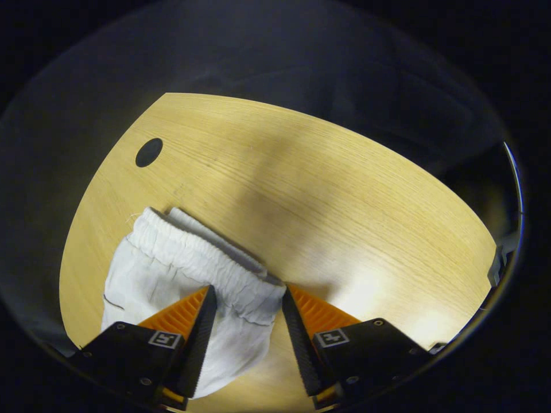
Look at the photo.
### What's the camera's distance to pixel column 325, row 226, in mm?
About 152 mm from the camera.

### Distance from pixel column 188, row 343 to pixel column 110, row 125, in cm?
Best guess: 37.1 cm.

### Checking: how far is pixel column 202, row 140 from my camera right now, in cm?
Close to 19.8 cm.

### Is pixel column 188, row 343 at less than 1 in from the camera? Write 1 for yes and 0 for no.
0

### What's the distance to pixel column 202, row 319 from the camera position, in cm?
Its depth is about 8.3 cm.

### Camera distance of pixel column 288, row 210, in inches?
Estimated at 6.3 in.

